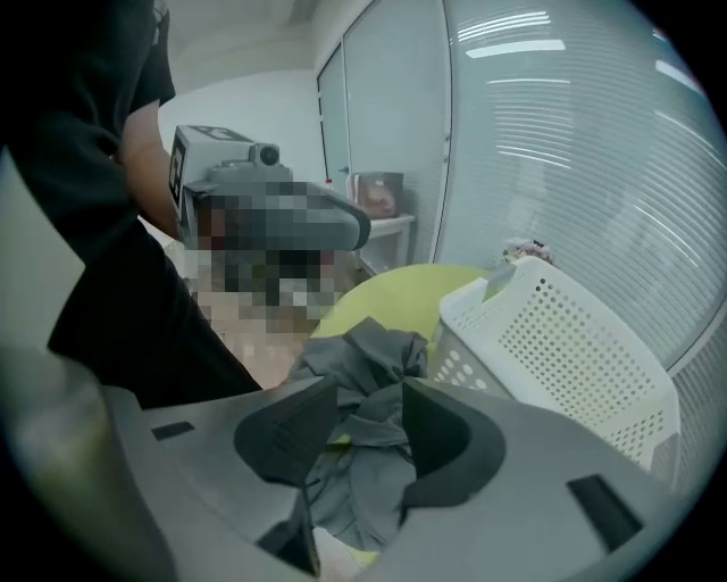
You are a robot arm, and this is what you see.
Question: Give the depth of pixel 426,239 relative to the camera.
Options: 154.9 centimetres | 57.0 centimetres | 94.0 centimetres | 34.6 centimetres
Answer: 94.0 centimetres

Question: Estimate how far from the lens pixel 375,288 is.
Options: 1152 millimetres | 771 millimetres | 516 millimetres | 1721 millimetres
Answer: 516 millimetres

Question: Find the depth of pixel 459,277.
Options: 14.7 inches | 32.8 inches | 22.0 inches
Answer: 22.0 inches

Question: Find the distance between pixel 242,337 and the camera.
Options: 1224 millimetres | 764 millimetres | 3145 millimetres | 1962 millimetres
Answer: 1224 millimetres

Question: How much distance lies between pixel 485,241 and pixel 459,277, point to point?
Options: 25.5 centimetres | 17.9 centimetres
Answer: 25.5 centimetres

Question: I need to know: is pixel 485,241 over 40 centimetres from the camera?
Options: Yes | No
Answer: Yes

